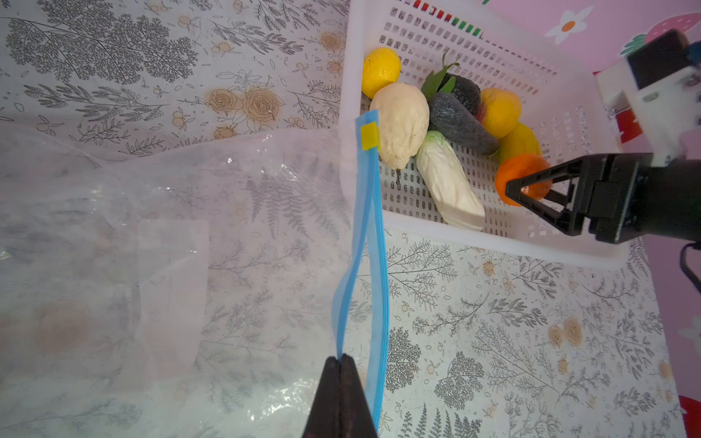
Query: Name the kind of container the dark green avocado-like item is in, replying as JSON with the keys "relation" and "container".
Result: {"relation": "in", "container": "white plastic basket"}
Query: What's the as-the-crow-flies distance from the zip-top bag at x=171, y=227 to the table cover at x=493, y=341, in cm? No need to be exact.
Result: approx. 40 cm
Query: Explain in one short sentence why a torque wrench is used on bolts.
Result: It lets you tighten bolts to a set torque so they are neither too loose nor too tight.
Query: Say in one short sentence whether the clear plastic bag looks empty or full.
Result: The clear plastic bag looks empty.
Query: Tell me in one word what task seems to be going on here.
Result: Bagging
